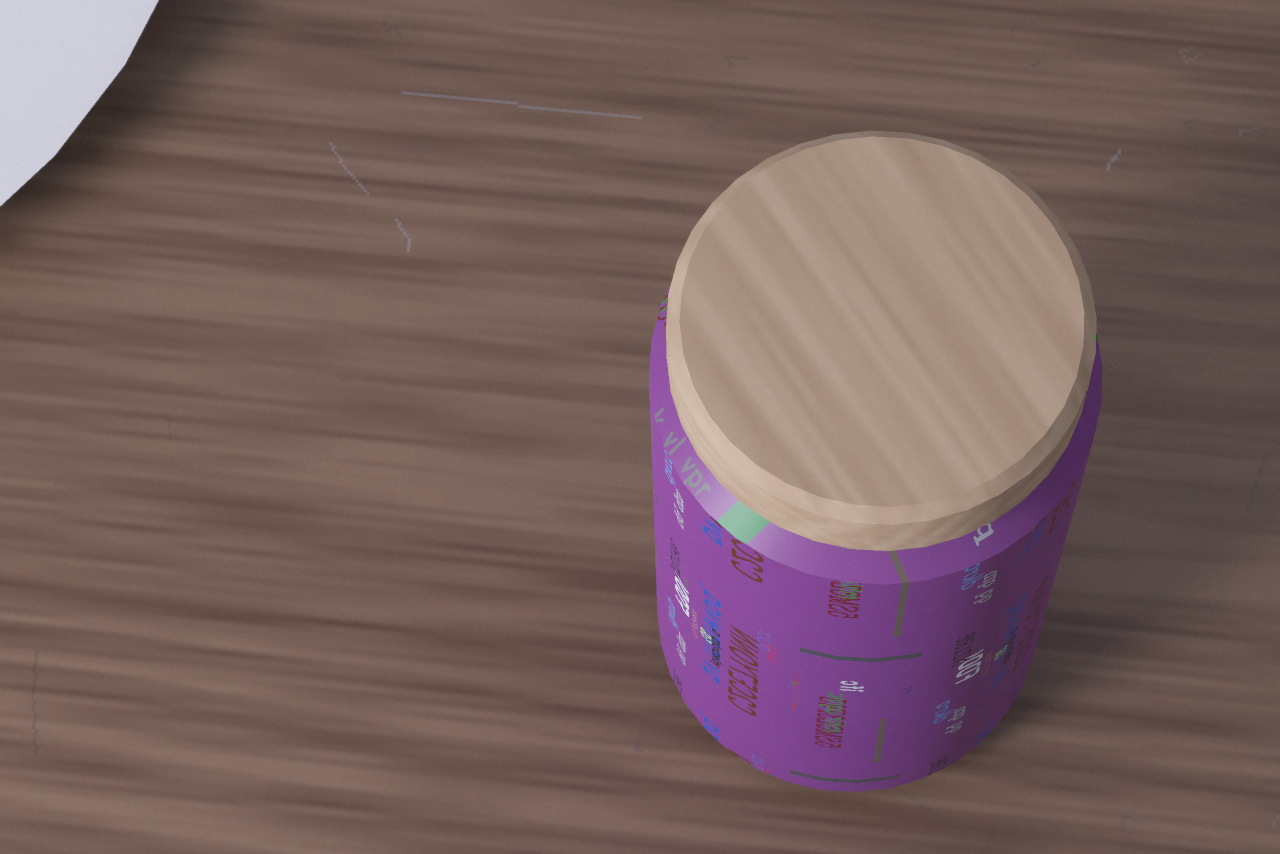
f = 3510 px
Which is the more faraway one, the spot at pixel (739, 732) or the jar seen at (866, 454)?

The spot at pixel (739, 732)

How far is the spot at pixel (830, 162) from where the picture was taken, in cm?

Approximately 52.5 centimetres

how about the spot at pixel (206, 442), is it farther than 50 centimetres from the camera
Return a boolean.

True

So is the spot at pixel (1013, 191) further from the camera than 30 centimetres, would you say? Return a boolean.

True

